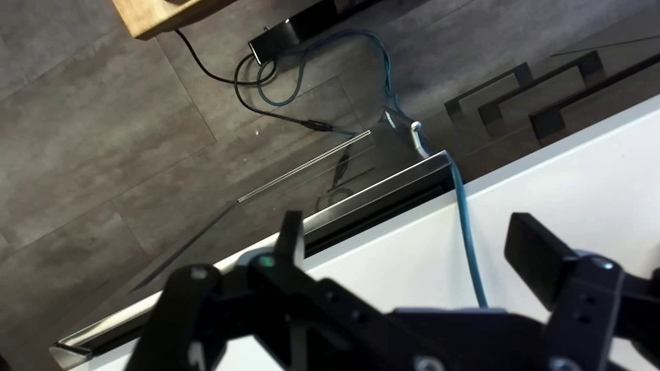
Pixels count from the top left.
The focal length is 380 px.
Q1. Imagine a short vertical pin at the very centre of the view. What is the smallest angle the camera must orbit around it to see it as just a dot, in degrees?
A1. 16 deg

